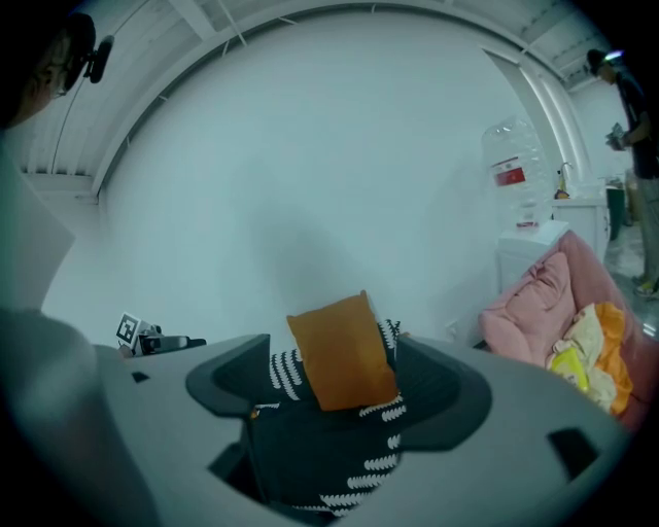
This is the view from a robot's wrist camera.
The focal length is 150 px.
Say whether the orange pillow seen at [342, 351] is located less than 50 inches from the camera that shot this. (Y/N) Y.
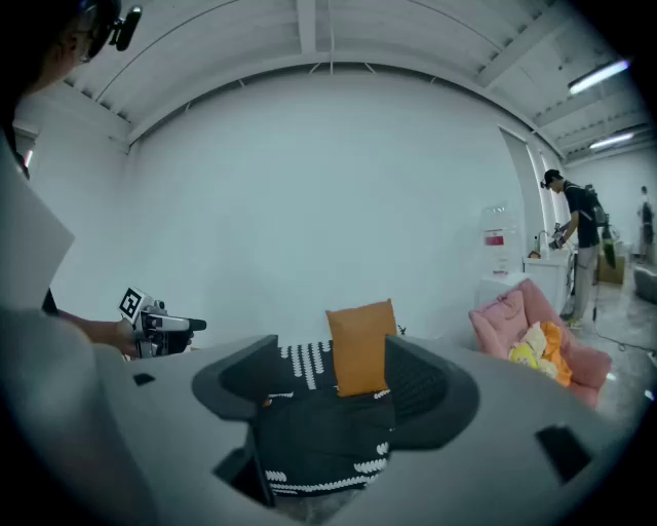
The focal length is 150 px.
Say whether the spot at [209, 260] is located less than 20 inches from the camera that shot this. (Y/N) N.
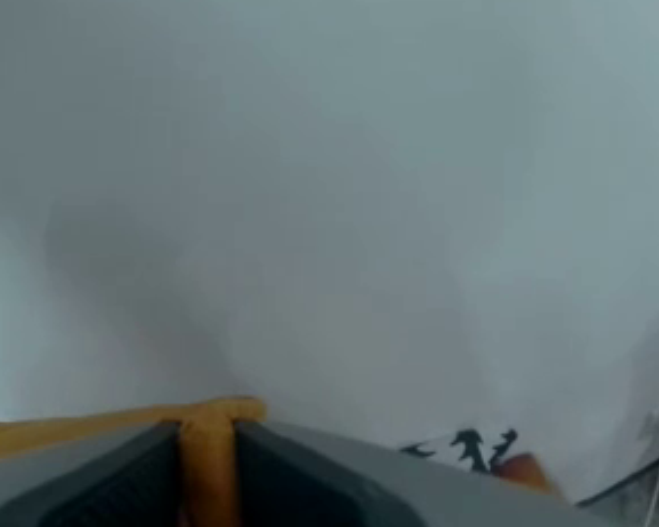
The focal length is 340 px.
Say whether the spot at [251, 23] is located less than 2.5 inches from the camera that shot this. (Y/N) N.
